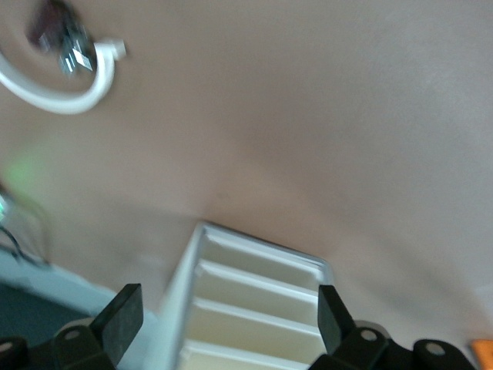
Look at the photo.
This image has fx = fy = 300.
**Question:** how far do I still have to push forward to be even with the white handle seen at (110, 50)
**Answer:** 20.6 centimeters in the pointing direction.

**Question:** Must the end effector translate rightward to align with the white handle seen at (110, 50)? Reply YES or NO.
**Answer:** NO.

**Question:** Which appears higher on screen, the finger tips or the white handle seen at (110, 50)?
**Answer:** In the picture, the white handle seen at (110, 50) appears higher than the finger tips.

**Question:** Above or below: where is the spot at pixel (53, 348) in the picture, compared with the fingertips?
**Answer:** In the picture, the spot at pixel (53, 348) is below the fingertips.

